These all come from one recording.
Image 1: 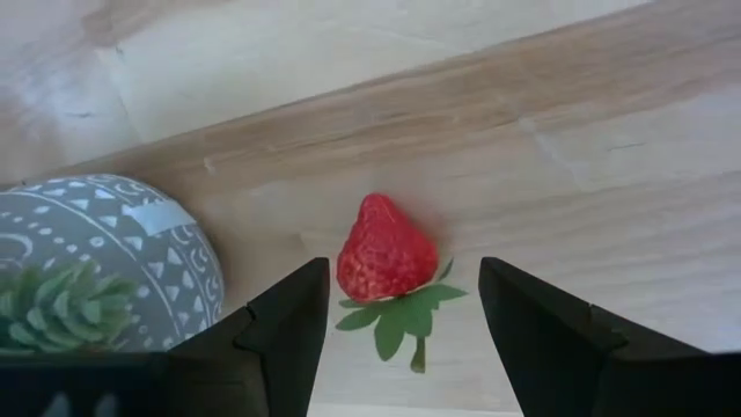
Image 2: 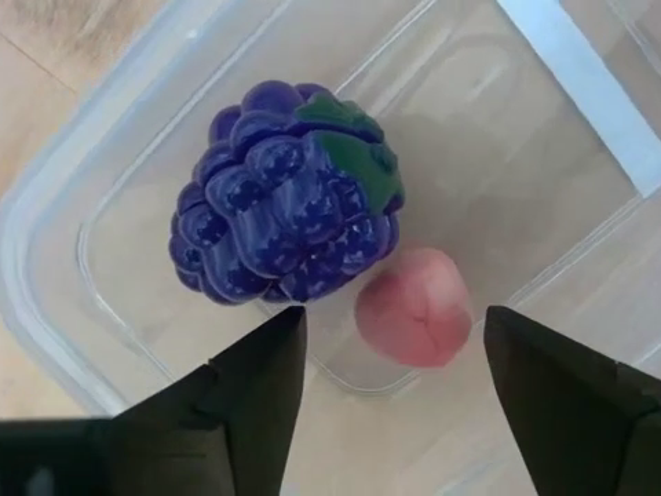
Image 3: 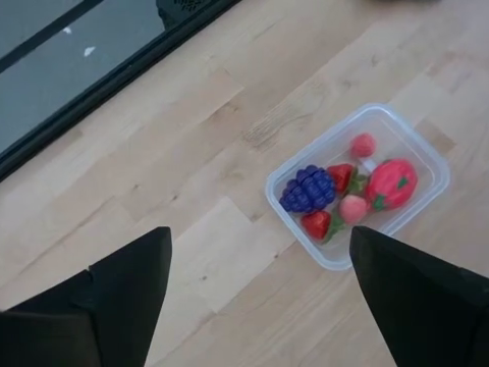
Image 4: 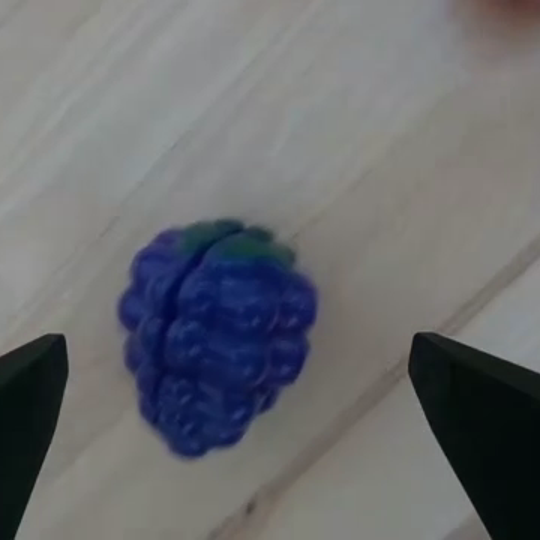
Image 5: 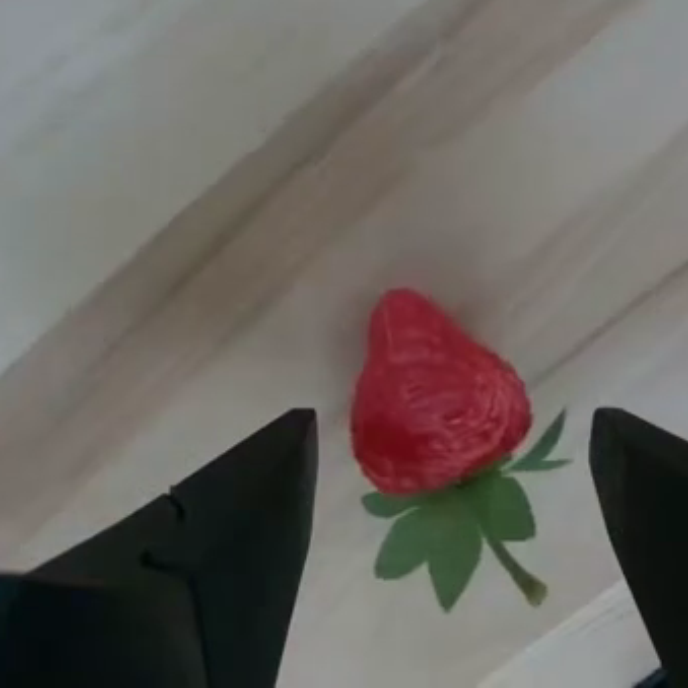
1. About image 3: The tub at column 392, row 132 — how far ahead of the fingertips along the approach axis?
Estimated 11 in.
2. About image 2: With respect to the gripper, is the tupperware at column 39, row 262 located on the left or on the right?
Left, I think.
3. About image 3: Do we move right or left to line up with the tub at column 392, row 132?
The answer is right.
